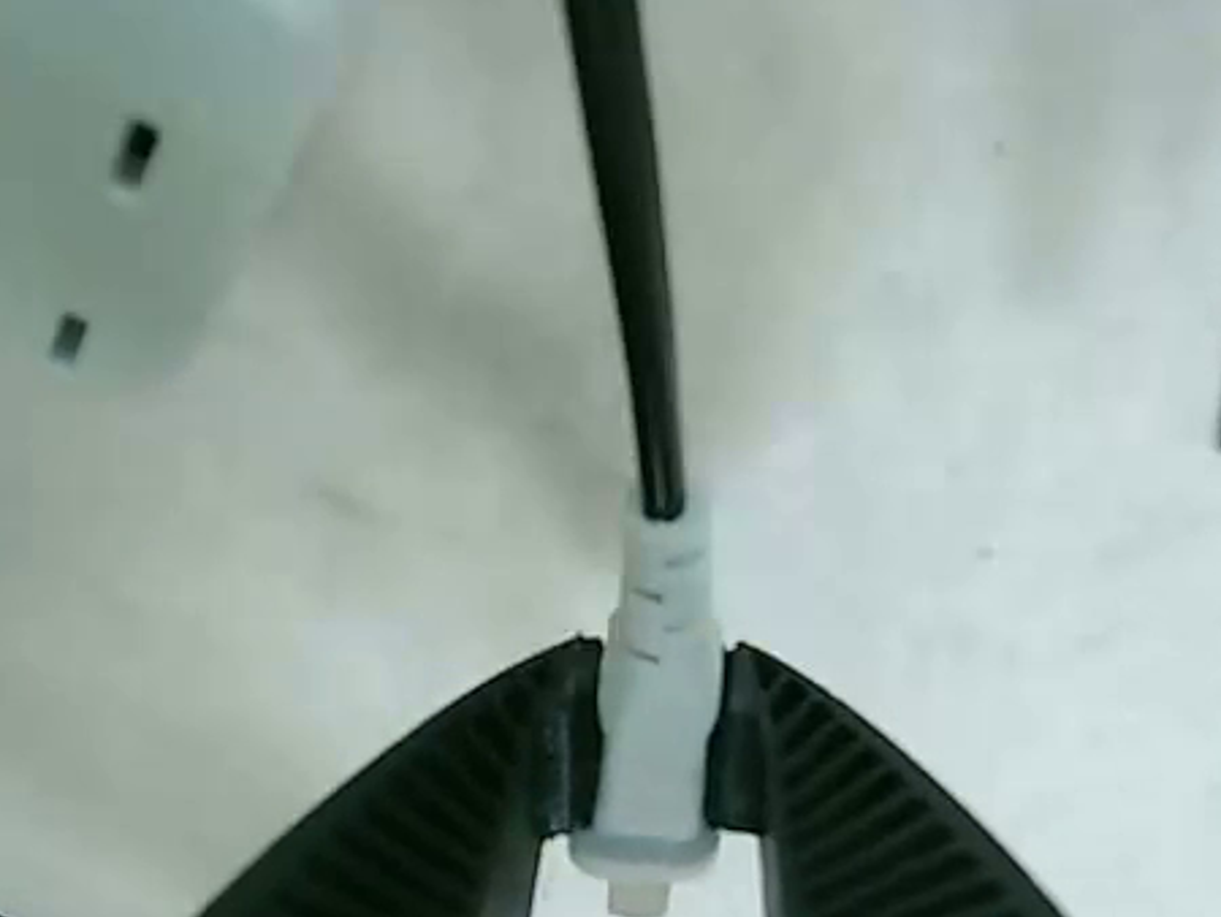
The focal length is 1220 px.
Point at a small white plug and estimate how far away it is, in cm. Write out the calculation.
Location: (649, 842)
Edges: (598, 705), (718, 710)
Size in the image = sqrt((718 - 598)^2 + (710 - 705)^2) = 120 px
True size ≈ 1.2 cm
Distance = focal length * true size / size in the image = 1220 * 1.2 / 120 = 12.2 cm
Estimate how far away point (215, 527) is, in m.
0.148
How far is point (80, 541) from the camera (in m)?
0.153
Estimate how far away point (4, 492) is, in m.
0.148
